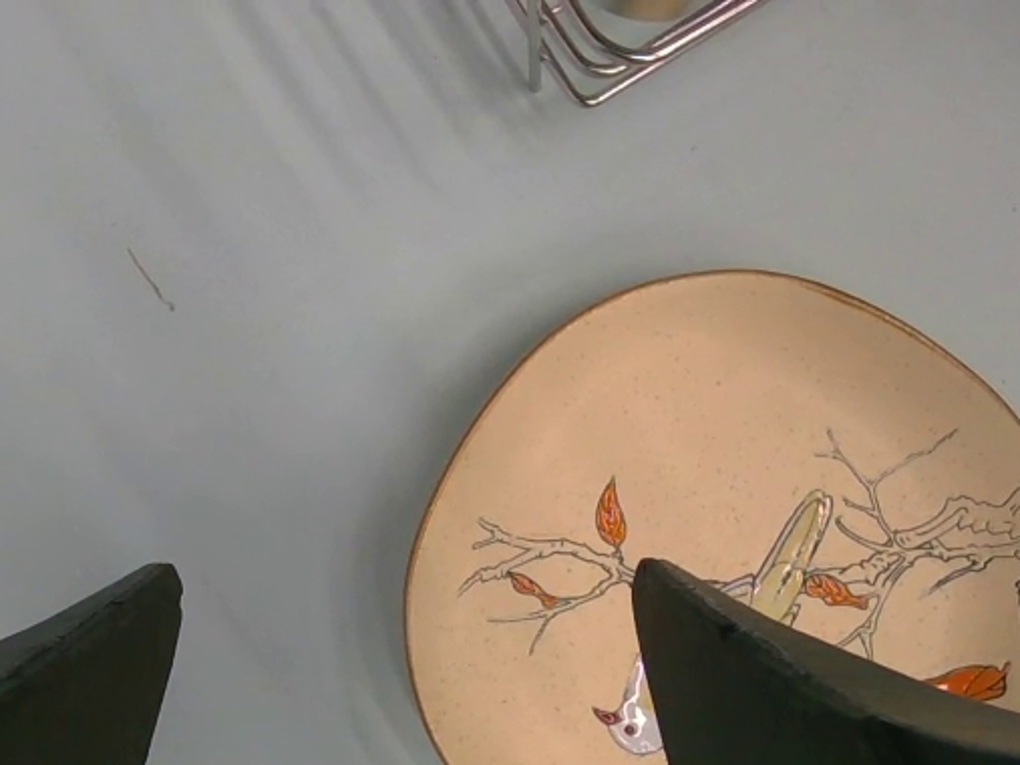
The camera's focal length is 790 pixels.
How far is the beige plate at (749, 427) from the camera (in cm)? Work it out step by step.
Physical size ≈ 20.0 cm
Edge pixels: (440, 749), (997, 396)
Size in pixels = sqrt((997 - 440)^2 + (749 - 396)^2) = 659 px
Distance = focal length * physical size / size in pixels = 790 * 20.0 / 659 = 24.0 cm
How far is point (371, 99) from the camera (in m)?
0.255
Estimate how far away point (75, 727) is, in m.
0.110
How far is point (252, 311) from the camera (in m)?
0.259
